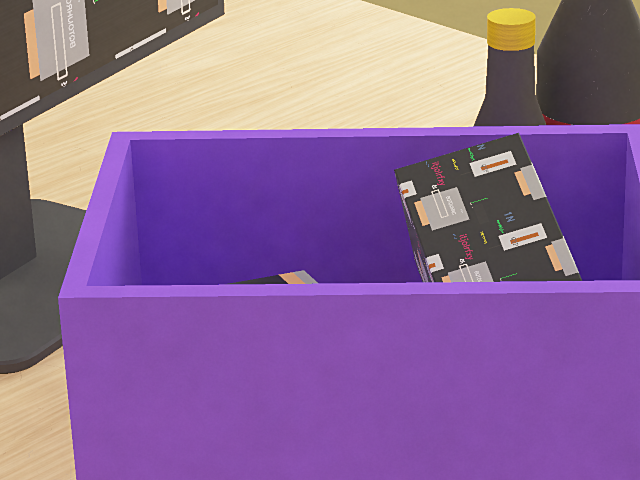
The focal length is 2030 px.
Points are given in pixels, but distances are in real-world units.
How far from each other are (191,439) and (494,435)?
149 mm

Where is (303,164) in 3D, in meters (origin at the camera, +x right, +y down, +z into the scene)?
(-0.009, -0.042, 1.138)

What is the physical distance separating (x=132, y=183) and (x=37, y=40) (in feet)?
0.996

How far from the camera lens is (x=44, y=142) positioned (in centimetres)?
169.4

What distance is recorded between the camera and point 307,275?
44.03 inches

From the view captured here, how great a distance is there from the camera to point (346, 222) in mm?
1154

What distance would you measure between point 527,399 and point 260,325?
0.441 ft

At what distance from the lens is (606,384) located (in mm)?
978

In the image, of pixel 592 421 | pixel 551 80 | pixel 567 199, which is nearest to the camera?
pixel 592 421

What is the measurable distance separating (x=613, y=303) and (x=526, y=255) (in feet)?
0.215

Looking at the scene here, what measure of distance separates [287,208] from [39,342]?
0.939ft

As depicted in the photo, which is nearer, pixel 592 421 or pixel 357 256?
pixel 592 421

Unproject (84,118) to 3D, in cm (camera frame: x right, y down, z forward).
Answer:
(-20.2, -10.4, 173.8)

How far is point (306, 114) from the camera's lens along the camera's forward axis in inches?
68.13

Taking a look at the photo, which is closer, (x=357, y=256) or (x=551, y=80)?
(x=357, y=256)

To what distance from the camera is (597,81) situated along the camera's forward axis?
1.295 meters

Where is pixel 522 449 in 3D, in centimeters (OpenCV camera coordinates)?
(9.9, 10.3, 99.6)

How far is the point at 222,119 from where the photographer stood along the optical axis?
67.97 inches

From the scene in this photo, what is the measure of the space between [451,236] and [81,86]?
20.22 inches

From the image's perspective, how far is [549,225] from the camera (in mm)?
1018

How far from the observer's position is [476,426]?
99.1 centimetres

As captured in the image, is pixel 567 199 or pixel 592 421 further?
pixel 567 199

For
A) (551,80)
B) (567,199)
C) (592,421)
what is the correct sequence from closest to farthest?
(592,421), (567,199), (551,80)
